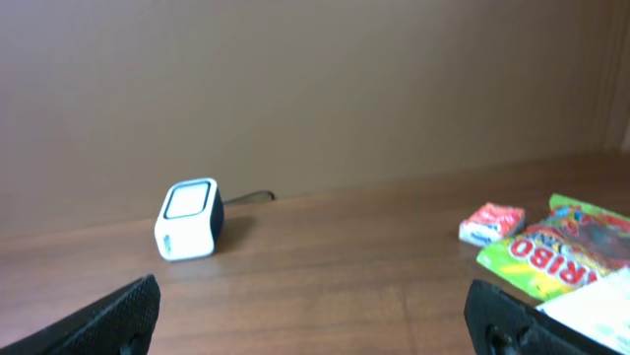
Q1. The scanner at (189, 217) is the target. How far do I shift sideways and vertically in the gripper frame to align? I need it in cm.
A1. 19.3 cm to the left and 19.3 cm down

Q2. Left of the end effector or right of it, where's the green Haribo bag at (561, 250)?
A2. right

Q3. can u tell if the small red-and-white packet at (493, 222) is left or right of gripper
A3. right

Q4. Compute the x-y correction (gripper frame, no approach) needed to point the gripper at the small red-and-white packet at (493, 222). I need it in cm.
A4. 23.3 cm to the right and 15.4 cm down

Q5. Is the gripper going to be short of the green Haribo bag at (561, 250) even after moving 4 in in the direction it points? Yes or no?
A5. yes

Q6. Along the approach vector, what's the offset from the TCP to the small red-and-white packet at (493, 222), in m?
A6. 0.280 m

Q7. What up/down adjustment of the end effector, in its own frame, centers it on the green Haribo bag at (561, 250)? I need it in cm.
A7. 14.0 cm down

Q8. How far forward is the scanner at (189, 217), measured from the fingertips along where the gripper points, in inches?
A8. 13.8 in

